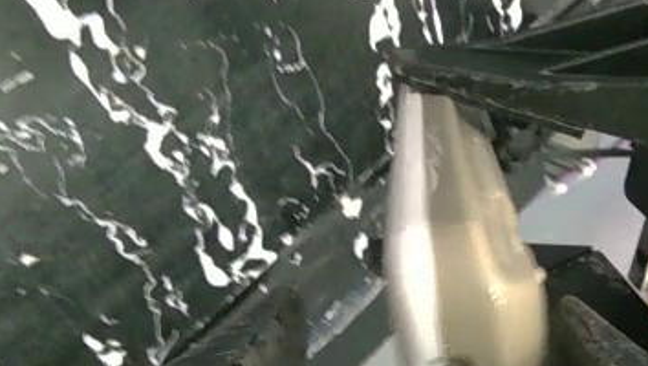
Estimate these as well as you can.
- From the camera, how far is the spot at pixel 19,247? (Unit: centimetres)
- About 34.4 centimetres.
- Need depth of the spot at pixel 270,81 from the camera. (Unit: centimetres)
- About 40.0 centimetres.
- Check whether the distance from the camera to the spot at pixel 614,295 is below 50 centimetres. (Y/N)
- Y.
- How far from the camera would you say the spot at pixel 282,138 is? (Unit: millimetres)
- About 419 millimetres.
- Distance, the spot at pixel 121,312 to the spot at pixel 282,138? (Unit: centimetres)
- About 11.6 centimetres.
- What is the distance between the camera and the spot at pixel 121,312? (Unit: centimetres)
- About 39.0 centimetres.
